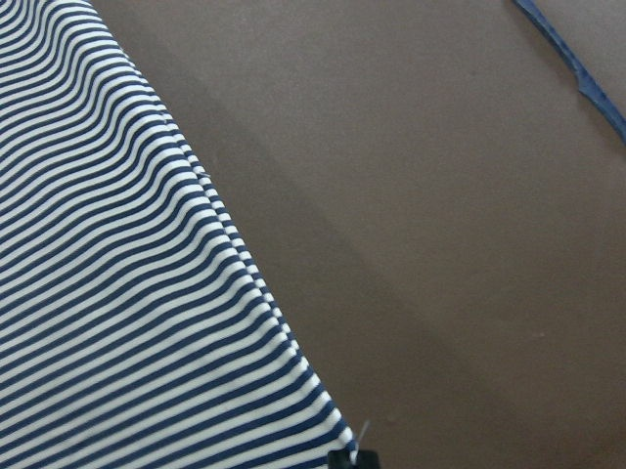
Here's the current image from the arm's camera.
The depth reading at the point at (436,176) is 217 mm.
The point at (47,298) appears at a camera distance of 182 mm.
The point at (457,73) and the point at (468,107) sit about 19 mm from each other.
